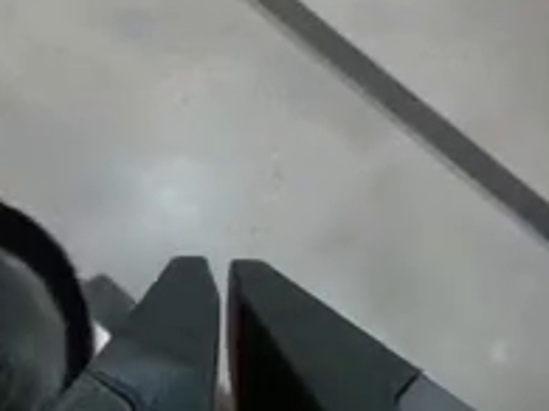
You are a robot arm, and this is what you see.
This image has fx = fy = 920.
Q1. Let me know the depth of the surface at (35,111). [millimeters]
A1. About 1590 millimeters.

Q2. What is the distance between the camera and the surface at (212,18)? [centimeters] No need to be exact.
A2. About 182 centimeters.

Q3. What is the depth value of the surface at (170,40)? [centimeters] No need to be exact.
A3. About 176 centimeters.

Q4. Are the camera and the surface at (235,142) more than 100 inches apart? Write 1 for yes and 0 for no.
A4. 0

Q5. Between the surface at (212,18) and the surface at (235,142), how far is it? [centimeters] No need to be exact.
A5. About 31 centimeters.

